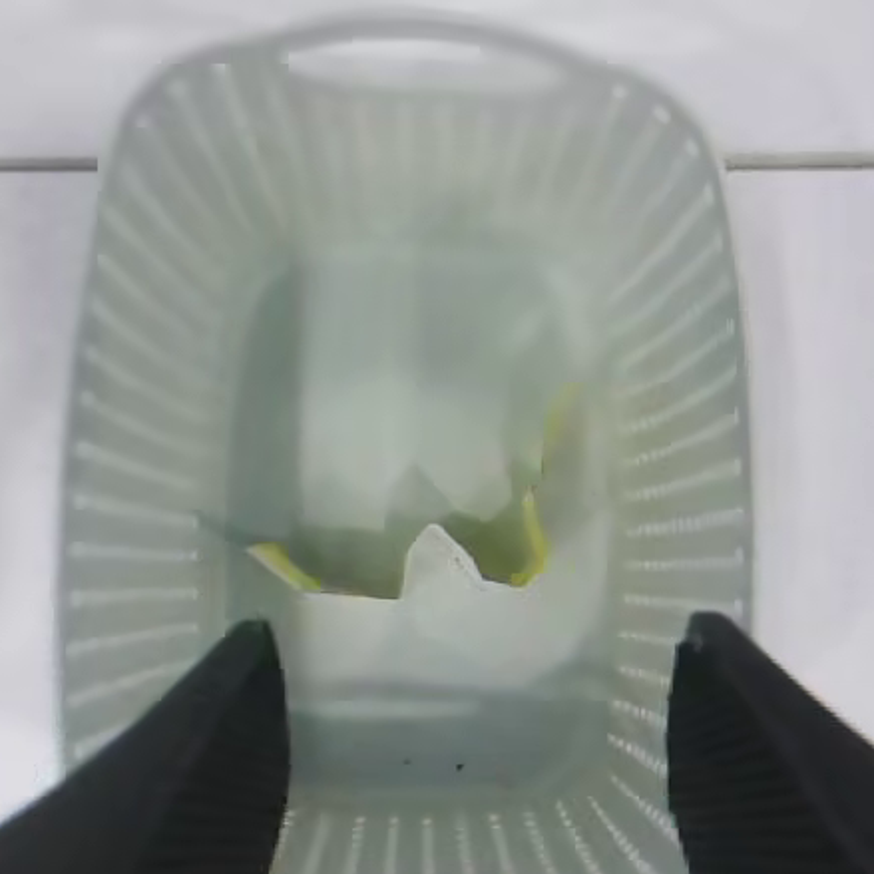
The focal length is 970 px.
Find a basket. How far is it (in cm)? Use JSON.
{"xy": [144, 498], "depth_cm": 26.2}
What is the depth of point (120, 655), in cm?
24.3
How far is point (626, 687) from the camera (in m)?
0.288
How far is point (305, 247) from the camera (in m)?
0.310
